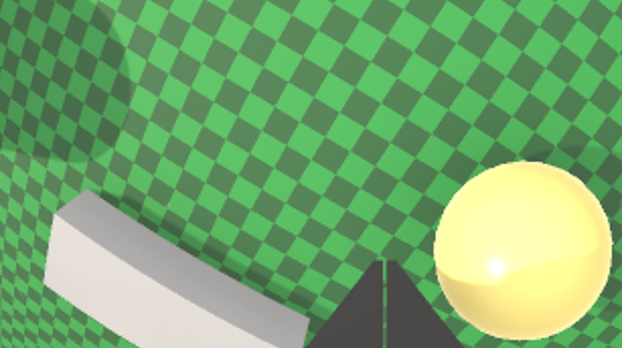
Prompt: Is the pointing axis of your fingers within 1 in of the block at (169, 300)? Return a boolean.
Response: False

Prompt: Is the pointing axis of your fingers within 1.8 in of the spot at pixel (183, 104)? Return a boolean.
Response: False

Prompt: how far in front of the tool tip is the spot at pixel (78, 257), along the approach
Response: Around 0.7 cm

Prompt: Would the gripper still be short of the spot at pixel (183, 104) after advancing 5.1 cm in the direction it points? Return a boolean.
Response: False

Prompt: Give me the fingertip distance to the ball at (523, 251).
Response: Around 4.9 cm

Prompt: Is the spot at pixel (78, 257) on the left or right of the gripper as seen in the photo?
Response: Left

